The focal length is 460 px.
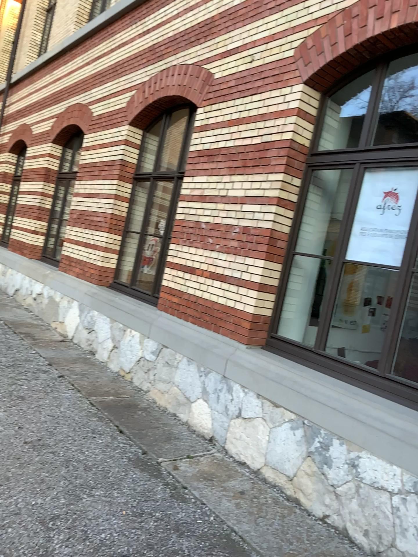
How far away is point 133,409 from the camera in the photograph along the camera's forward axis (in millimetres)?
4477

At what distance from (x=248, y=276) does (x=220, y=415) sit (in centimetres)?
126

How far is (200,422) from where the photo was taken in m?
4.20

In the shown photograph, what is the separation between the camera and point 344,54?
3709 mm

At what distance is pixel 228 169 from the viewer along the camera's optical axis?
4.56m

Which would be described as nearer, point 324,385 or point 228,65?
point 324,385

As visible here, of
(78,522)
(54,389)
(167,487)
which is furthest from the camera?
(54,389)

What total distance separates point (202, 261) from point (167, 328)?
83cm

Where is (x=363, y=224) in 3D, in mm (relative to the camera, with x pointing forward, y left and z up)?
(3668, -1236, 385)

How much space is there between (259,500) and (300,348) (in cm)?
128

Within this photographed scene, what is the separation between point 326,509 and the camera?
10.1 feet

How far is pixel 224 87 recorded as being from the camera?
4.83 meters

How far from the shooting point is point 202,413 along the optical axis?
4203mm

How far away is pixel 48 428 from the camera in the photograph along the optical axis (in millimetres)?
3742

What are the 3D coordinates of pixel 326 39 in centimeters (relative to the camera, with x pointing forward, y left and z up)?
(383, -98, 194)

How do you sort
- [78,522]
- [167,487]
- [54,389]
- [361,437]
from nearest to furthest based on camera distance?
[78,522]
[361,437]
[167,487]
[54,389]

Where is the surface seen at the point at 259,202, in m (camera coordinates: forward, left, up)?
(4.17, -0.46, 0.63)

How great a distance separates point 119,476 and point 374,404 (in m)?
1.80

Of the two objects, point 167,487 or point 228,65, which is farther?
point 228,65

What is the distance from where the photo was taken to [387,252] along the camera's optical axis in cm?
351

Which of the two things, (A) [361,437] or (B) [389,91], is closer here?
(A) [361,437]

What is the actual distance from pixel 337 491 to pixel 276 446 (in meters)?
0.57

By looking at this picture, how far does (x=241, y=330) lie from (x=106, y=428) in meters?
1.44
